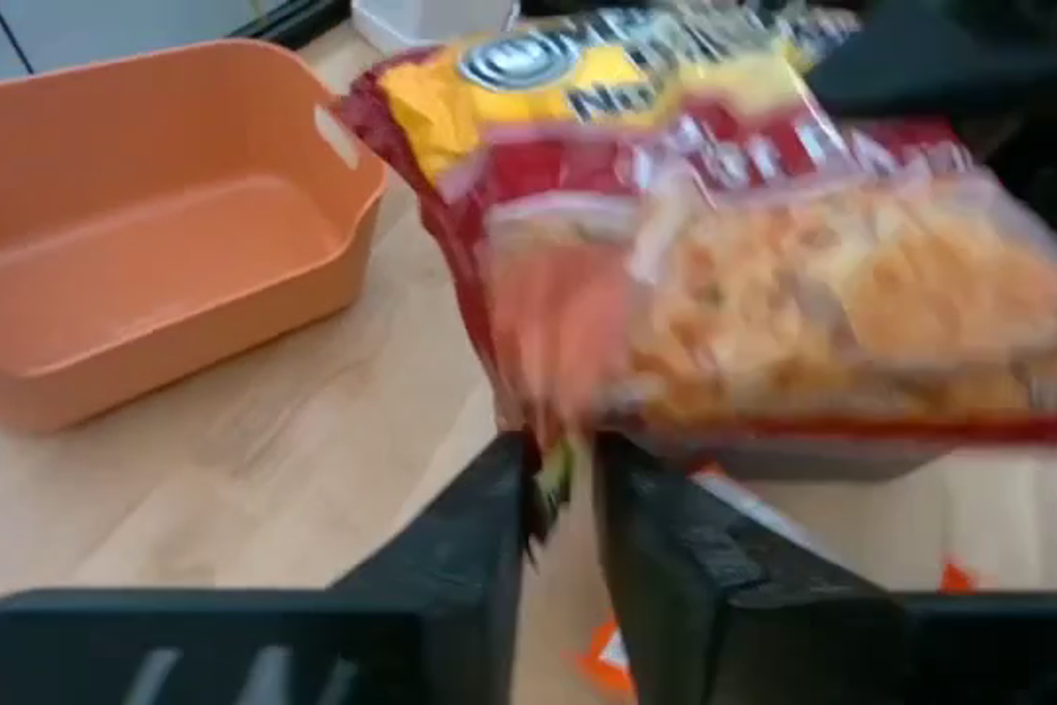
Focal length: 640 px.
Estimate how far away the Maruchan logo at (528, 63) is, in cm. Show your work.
Physical span ≈ 2.2 cm
Opposite edges: (460, 63), (574, 63)
Span in pixels = 574 − 460 = 114 px
Depth = focal length × physical span ÷ span in pixels = 640 × 2.2 ÷ 114 = 12.4 cm
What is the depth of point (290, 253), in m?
0.345
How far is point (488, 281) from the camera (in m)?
0.103
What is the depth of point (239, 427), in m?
0.283
